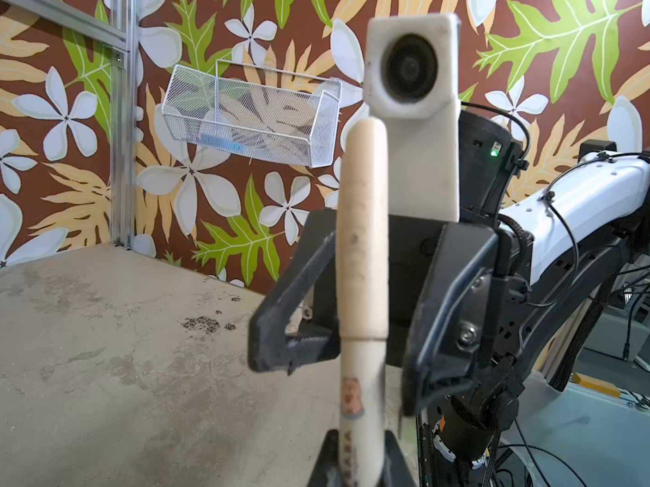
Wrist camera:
Quick one: is the beige cap located at (x=361, y=230) under 30 mm wide? -> Yes.
Whats the length of the beige cap located at (x=361, y=230)
Answer in millimetres. Tell me briefly. -> Probably 56 mm.
How far is the beige cap located at (x=361, y=230) from where the picture was taken in millimetres? Answer in a sentence. -> I'd estimate 80 mm.
distance camera the beige pen located at (x=361, y=432)
Answer in millimetres. Tell me briefly. -> Somewhere near 73 mm.
How far off is the beige pen located at (x=361, y=432) from the beige cap located at (x=361, y=230) in millimetres? Tell me briefly. -> Roughly 46 mm in a straight line.
